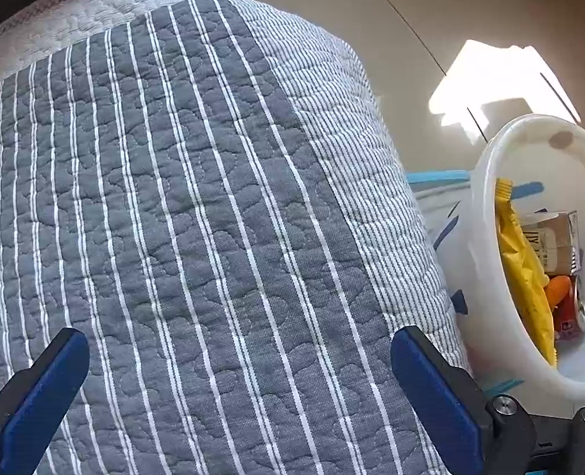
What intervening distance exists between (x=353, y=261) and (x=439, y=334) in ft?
0.225

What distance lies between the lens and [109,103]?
0.249 meters

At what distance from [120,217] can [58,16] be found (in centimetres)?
27.9

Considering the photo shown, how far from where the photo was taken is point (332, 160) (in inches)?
8.99

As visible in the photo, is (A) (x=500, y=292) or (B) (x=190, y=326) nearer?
(A) (x=500, y=292)

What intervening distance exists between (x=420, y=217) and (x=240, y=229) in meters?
0.117

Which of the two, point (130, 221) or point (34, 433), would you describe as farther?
point (130, 221)

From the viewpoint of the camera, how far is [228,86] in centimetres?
24.6

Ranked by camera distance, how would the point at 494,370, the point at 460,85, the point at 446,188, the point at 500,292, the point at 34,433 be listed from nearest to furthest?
the point at 34,433, the point at 500,292, the point at 494,370, the point at 446,188, the point at 460,85

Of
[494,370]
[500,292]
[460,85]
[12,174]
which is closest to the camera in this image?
[500,292]

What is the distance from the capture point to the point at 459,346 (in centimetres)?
19.9

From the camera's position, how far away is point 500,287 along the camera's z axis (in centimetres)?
16.3

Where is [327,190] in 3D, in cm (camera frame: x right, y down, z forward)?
(2.2, -2.9, 22.3)

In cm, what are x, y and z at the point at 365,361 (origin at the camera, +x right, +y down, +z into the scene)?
(4.2, 6.9, 19.2)

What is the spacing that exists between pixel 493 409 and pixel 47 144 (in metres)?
0.320

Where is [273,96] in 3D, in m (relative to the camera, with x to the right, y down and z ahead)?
(-0.012, -0.100, 0.242)

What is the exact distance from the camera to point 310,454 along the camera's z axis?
0.575ft

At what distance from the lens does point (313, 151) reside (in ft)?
0.756

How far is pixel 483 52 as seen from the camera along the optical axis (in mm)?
630

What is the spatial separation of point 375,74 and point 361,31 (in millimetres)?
124

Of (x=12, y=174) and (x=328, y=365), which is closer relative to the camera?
(x=328, y=365)

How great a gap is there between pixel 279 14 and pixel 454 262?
9.97 inches

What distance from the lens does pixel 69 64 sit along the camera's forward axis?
255 millimetres
